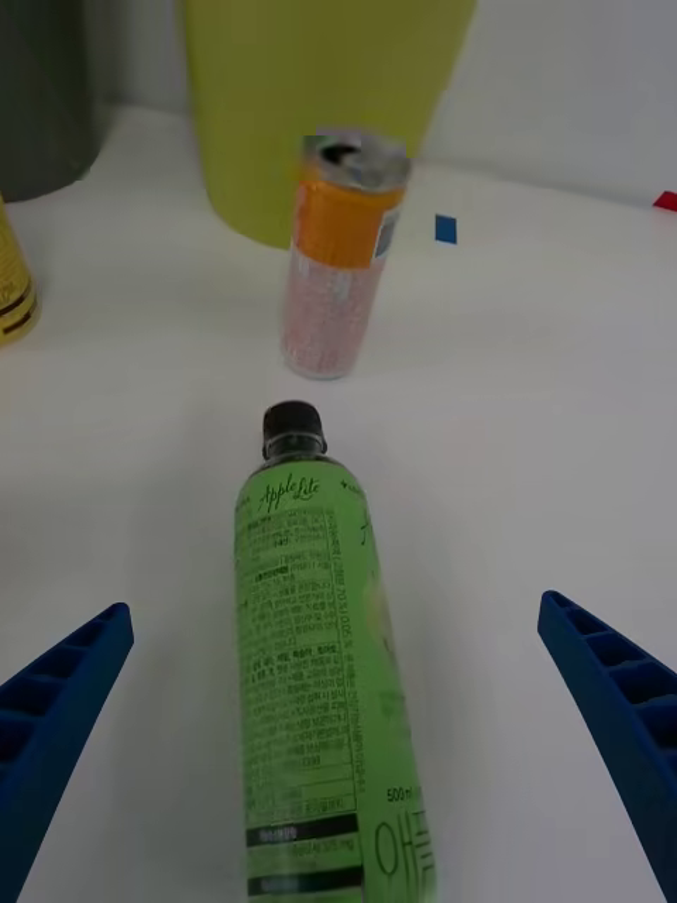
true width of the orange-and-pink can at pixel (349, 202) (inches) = 1.9
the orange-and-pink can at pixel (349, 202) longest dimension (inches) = 5.4
